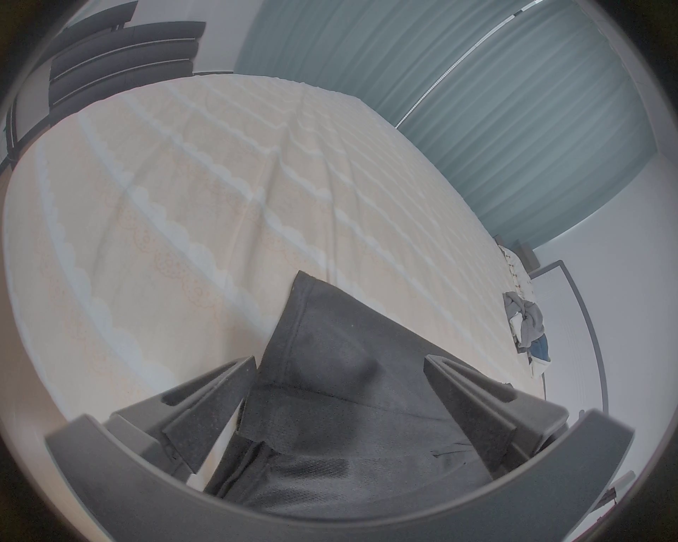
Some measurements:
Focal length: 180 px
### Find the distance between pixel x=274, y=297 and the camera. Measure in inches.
The camera is 5.1 inches from pixel x=274, y=297.

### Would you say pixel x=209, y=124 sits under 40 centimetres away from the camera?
Yes

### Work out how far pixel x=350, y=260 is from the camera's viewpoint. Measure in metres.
0.190 metres, roughly.

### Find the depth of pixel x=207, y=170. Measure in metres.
Approximately 0.140 metres.

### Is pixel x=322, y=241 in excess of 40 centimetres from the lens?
No

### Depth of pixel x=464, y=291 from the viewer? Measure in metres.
0.332 metres, roughly.

